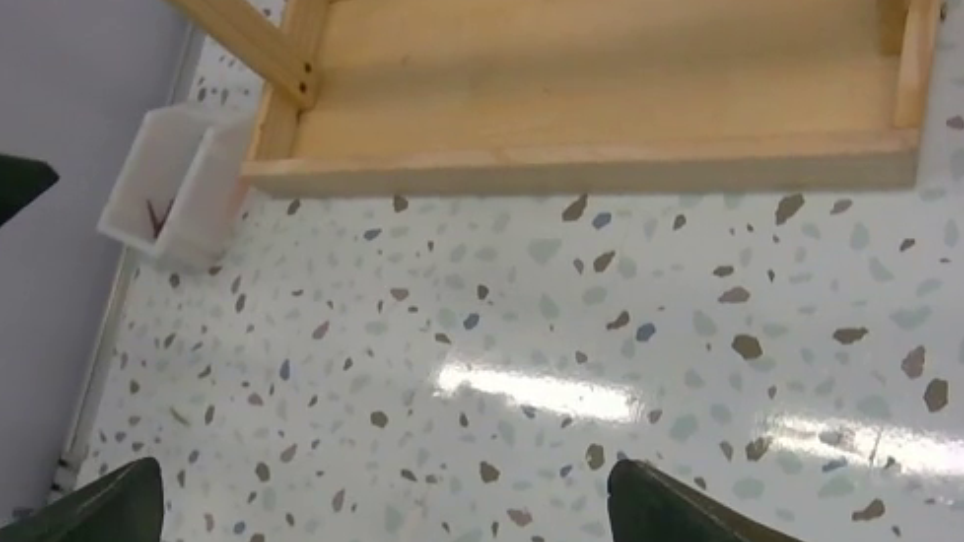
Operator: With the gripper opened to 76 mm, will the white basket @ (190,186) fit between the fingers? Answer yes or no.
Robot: No
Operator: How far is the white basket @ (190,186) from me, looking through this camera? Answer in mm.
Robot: About 776 mm
